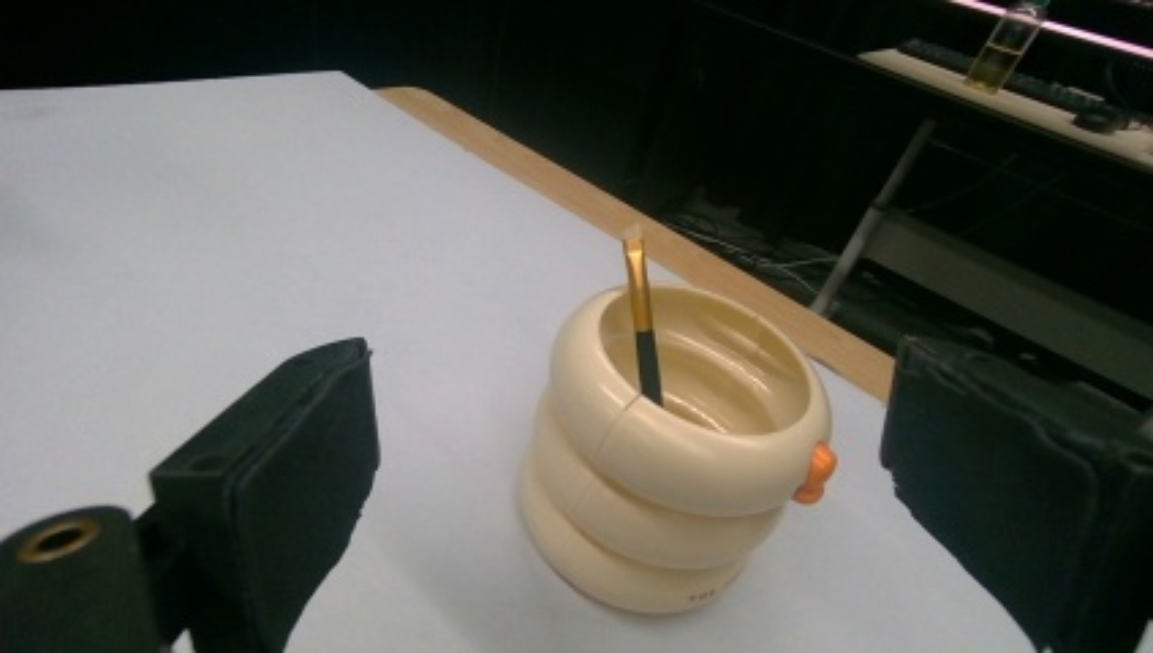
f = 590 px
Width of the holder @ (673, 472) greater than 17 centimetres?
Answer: no
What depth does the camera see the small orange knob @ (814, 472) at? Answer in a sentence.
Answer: It's roughly 19.0 centimetres from the lens.
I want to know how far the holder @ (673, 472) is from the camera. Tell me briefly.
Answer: Roughly 18.0 centimetres.
